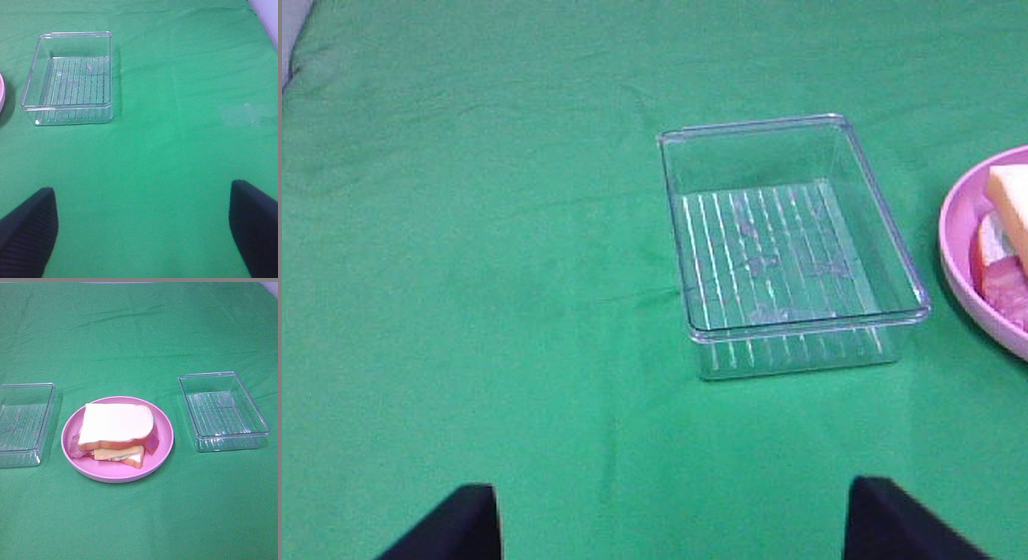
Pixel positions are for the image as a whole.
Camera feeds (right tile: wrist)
- What advance is still needed to bring the fingertips level with the plate near (x=983, y=290) in cm? No need to be exact.
- Roughly 33cm
- How far to the side of the end effector does the plate near (x=983, y=290) lie in cm? No need to be exact.
- 20cm to the right
